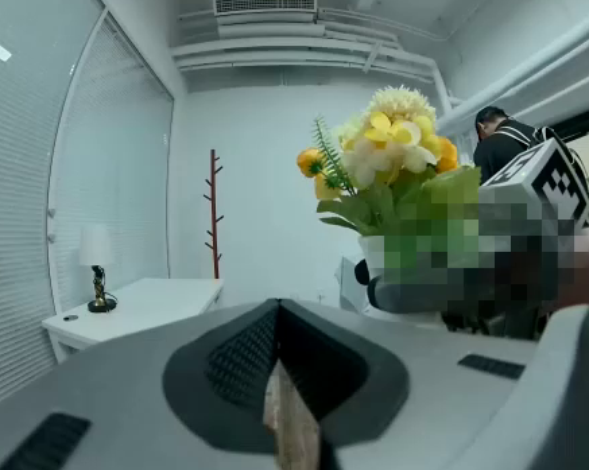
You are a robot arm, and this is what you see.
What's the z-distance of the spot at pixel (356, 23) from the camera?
1.46m.
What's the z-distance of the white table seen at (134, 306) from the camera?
0.78m.
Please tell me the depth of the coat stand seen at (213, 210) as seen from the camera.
1.51m.
